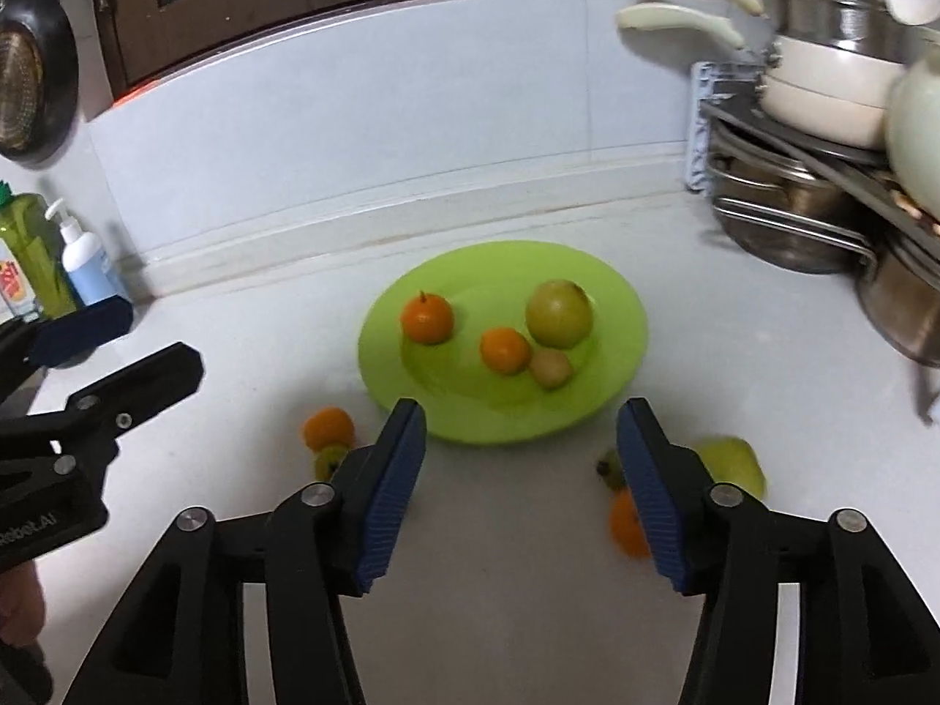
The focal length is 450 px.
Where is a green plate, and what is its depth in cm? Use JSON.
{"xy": [488, 282], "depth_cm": 40.1}
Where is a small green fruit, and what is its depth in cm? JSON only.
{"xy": [728, 458], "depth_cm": 20.1}
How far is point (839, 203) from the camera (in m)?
0.33
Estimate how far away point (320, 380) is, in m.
0.33
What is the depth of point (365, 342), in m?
0.33
